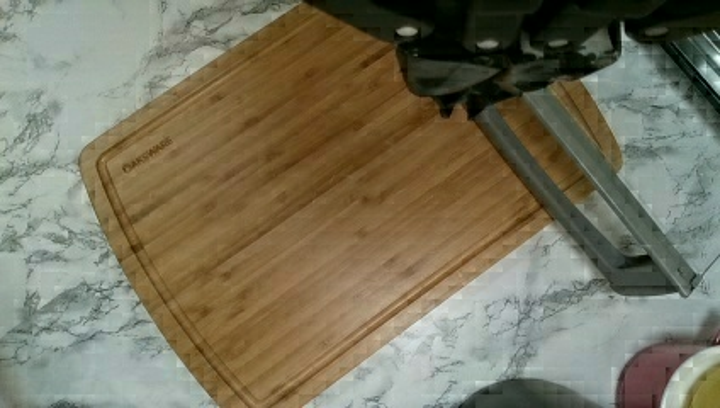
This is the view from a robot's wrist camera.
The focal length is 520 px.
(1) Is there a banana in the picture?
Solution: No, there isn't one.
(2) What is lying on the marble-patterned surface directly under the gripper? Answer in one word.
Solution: Board
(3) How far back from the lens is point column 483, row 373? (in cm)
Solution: Close to 45.1 cm.
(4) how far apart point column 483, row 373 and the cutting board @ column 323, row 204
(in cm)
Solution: Just about 20.0 cm.
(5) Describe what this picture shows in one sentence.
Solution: A black and grey gripper hangs over a wooden cutting board on a white and grey marble-patterned surface, with parts of a dark round object, a pink object and a white-rimmed object with a yellow middle along the bottom edge.
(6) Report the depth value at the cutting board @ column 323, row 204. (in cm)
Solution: I'd say 45.8 cm.
